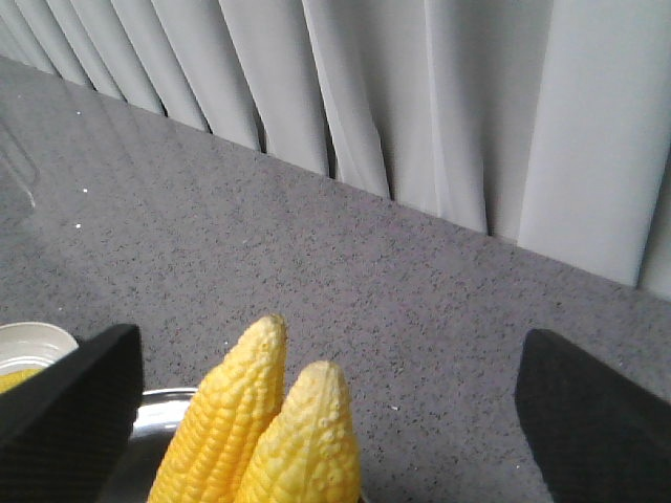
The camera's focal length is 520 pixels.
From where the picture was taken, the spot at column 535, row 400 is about 10.5 centimeters away.
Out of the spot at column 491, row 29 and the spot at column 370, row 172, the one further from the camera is the spot at column 370, row 172.
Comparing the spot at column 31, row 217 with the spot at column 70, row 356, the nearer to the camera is the spot at column 70, row 356.
